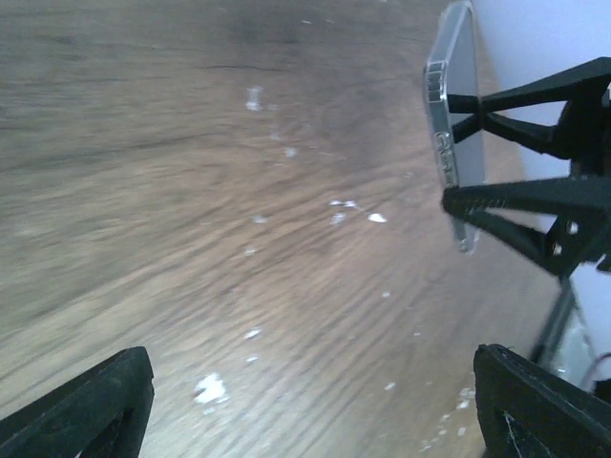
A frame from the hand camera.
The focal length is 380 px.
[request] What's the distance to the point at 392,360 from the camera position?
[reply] 13.0 in from the camera.
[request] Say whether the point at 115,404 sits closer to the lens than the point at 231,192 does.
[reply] Yes
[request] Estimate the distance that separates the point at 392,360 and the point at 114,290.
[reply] My estimate is 9.3 in.
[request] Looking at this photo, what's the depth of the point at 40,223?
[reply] About 7.0 in.
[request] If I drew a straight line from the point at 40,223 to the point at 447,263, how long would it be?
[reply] Roughly 14.6 in in a straight line.
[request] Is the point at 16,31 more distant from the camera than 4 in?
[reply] Yes
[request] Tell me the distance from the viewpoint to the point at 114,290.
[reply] About 7.6 in from the camera.
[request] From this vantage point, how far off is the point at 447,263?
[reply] Looks like 16.3 in.
